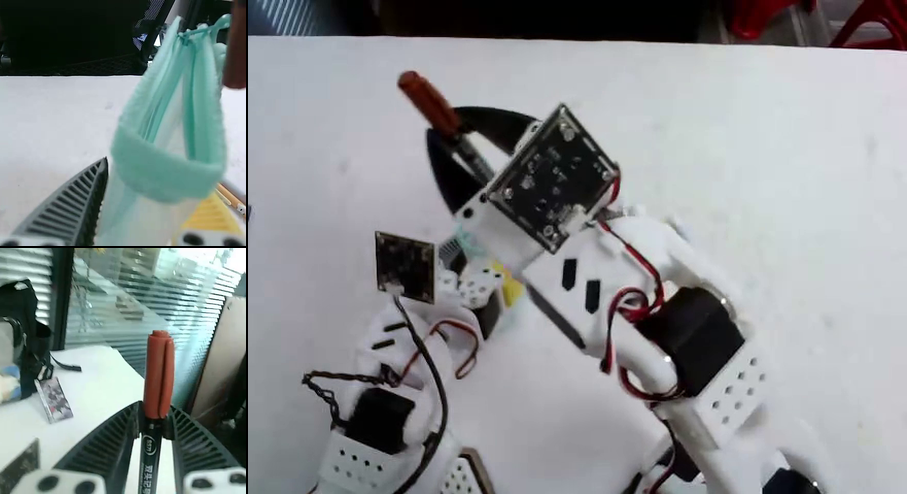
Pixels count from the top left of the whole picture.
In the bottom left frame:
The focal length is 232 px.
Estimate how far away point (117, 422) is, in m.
0.117
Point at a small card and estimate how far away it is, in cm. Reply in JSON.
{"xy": [54, 399], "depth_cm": 43.9}
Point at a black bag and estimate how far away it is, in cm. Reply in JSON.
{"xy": [19, 319], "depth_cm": 37.4}
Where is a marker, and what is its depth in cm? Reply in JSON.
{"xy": [158, 371], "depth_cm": 12.0}
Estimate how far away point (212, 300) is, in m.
1.018
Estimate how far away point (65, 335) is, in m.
0.643
